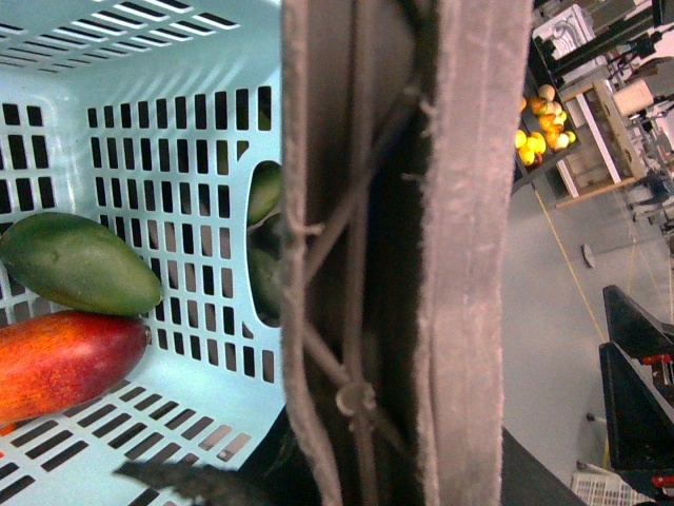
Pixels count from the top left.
Operator: Estimate how far from the lens the surface at (131, 97) is. No need to be exact. Spell it out.
Robot: two hundred seventy-seven millimetres
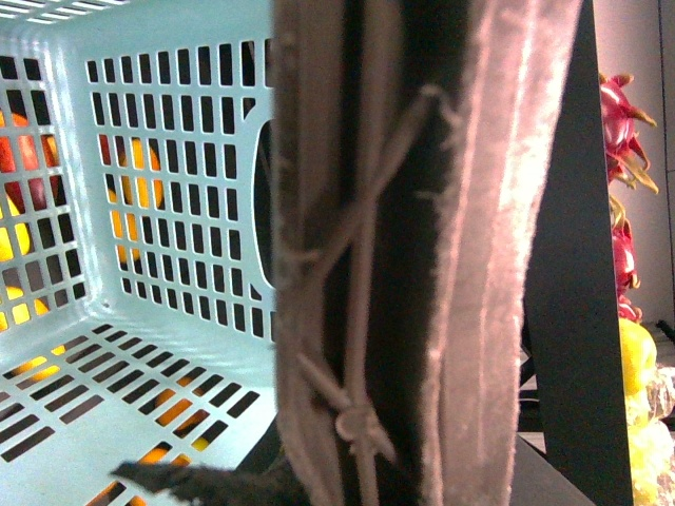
Operator: Estimate how far from the lens the surface at (208, 70) is. No need to be exact. Spell it out.
Robot: two hundred sixty-seven millimetres
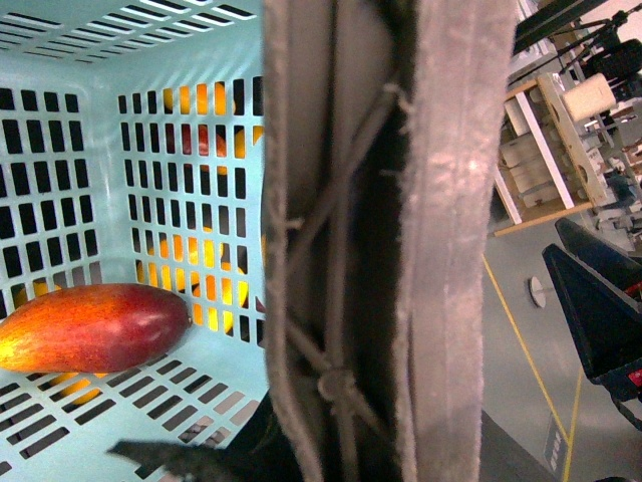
Operator: Estimate how far from the lens the surface at (112, 408) is. No need to be exact. Spell it out.
Robot: two hundred fifty-three millimetres
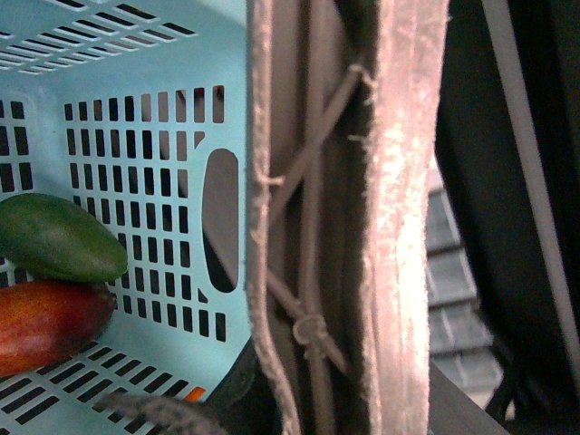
Operator: Estimate how far from the lens the surface at (40, 290) is. No need to be exact. Spell it out.
Robot: two hundred fifty-seven millimetres
